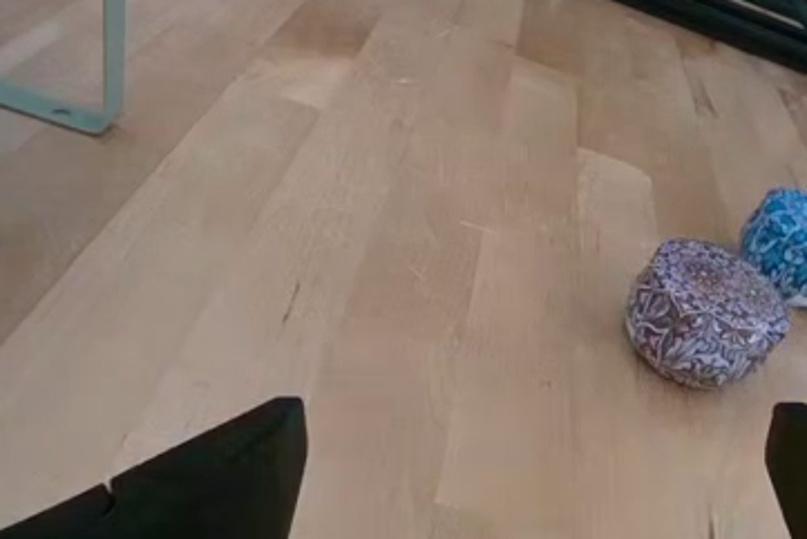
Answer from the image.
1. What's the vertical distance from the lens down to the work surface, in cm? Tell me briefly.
The camera is at 19.6 cm.
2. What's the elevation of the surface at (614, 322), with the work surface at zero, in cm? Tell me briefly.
Its height is 0.0 cm.
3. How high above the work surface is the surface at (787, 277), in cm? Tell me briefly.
It's 1.6 cm up.
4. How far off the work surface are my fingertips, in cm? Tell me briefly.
The drop is 11.5 cm.
